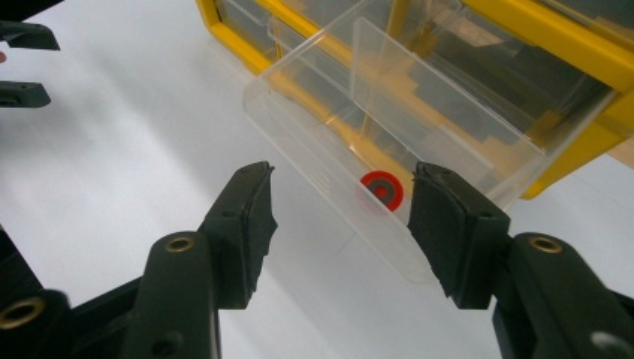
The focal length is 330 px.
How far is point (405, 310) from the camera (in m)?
0.293
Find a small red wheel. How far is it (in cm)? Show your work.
Position in the image: (379, 181)
Endpoints: (371, 172), (402, 203)
Size in pixels = sqrt((402 - 371)**2 + (203 - 172)**2) = 44 px
True size ~ 2.7 cm
Distance = focal length * true size / size in pixels = 330 * 2.7 / 44 = 20.3 cm
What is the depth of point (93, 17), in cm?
44.1
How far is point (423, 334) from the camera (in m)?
0.285
